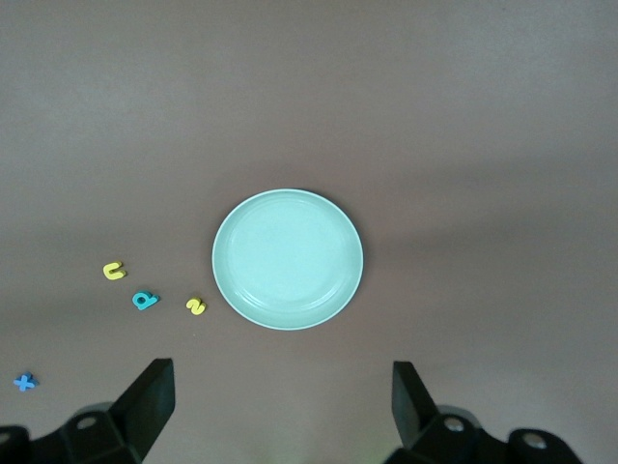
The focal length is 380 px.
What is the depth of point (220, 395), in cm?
58.2
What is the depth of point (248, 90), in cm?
45.1
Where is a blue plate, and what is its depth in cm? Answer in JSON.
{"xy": [288, 250], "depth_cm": 51.0}
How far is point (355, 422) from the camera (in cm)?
60.1
